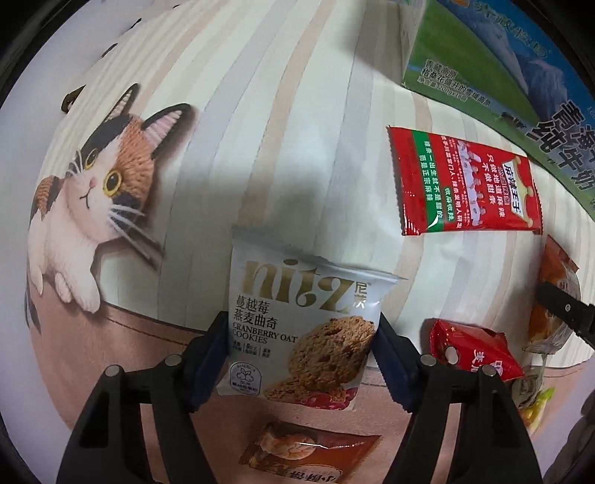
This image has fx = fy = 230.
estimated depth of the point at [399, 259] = 11.2 cm
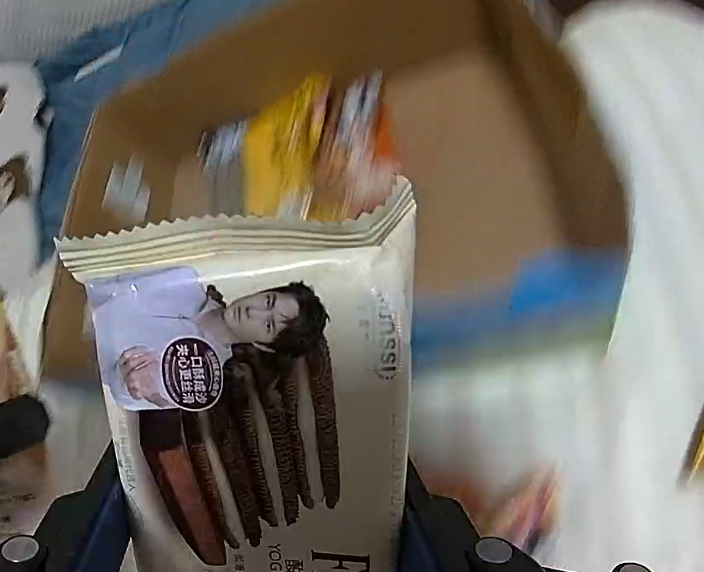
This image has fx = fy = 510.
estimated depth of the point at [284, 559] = 9.0 cm
